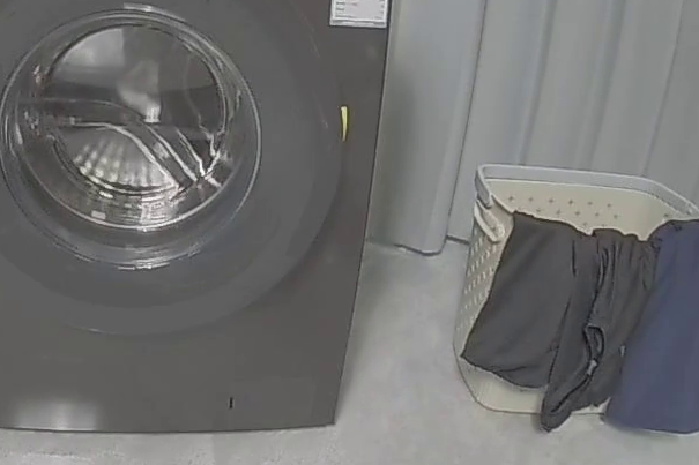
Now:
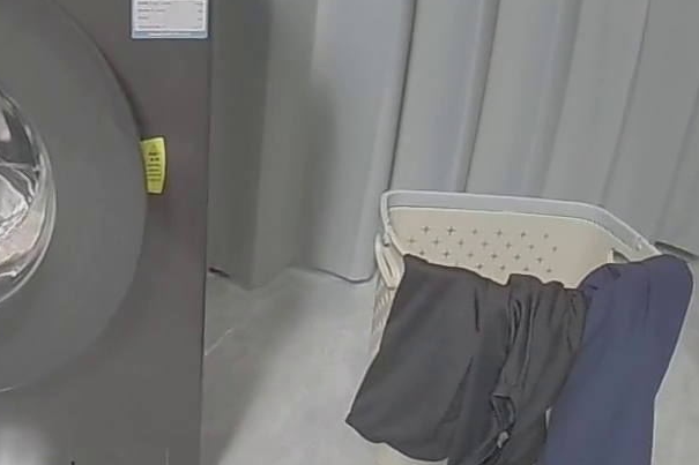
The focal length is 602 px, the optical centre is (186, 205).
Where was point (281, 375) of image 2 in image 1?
[379, 331]
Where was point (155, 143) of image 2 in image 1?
[342, 113]
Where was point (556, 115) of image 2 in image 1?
[603, 105]
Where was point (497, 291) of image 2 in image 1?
[587, 241]
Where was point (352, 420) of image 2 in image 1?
[468, 354]
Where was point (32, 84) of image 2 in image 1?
[250, 59]
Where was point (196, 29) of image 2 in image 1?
[378, 20]
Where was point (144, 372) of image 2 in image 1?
[306, 311]
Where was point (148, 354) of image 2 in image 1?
[312, 295]
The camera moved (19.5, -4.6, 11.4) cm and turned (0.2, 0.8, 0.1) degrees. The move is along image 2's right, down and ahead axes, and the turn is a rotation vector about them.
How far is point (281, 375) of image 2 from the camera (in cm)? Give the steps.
In image 1: (379, 331)
Lens distortion: too large to triangulate
Estimated depth ≈ 101.0 cm
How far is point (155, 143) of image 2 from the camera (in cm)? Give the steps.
In image 1: (342, 113)
Lens distortion: small
With the camera's turn undone = (342, 113) rotated by (-0.2, -0.8, -0.1) degrees = (333, 115)
Disparity in x = 333 - 155 = 178 px
Pixels from centre = 333 - 186 = 147 px
Depth = (focal length * move right - pixels from centre * move ahead) / disparity = (602 * 19.5 - 147 * 11.4) / 178 = (11739 - 1675.8) / 178 = 10063.2 / 178 = 56.5 cm
